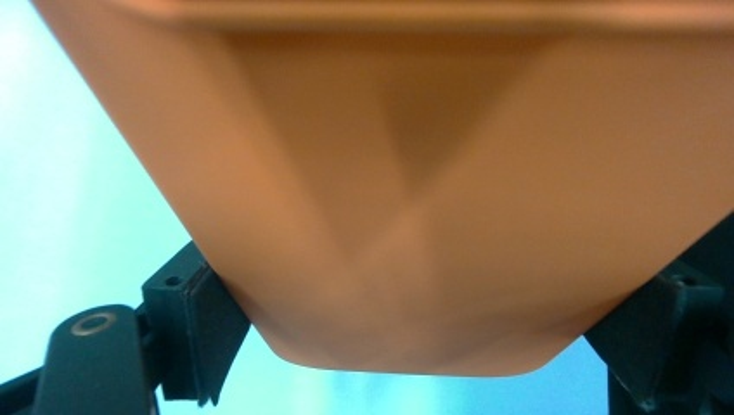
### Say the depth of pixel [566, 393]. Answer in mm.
149

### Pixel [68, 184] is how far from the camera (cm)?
18

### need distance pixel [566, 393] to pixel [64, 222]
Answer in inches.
9

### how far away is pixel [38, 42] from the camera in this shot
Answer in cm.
20

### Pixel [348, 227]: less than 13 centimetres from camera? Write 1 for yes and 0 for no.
1

